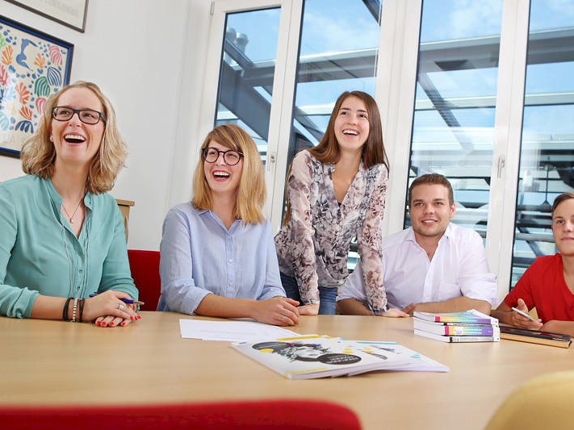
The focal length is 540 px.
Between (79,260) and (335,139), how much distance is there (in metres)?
1.30

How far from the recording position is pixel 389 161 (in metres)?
3.69

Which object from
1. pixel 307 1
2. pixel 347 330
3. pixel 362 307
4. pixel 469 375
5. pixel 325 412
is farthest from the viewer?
pixel 307 1

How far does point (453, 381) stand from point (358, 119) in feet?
5.21

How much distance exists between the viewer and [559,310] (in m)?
2.21

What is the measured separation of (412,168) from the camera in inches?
144

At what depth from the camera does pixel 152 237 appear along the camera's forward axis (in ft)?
13.9

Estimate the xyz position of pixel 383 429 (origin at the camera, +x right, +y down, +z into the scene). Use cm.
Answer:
(12, 27, 67)

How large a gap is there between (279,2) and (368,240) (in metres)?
2.64

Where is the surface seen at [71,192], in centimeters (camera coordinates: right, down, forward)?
(-64, -7, 162)

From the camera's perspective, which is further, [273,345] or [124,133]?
[124,133]

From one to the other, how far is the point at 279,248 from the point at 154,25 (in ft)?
8.59

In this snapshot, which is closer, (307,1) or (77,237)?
(77,237)

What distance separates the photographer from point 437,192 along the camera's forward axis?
2552mm

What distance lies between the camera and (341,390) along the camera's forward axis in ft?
2.73

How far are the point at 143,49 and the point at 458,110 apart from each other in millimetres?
2359

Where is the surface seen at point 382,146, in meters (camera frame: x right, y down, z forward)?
(0.44, -0.32, 2.49)

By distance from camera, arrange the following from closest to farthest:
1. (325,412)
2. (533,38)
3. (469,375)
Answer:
(325,412)
(469,375)
(533,38)

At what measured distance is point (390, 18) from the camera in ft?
12.4

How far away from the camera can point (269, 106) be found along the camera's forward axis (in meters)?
4.24

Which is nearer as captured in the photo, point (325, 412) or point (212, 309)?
point (325, 412)

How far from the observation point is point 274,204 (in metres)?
4.10

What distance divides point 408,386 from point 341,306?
1.55m
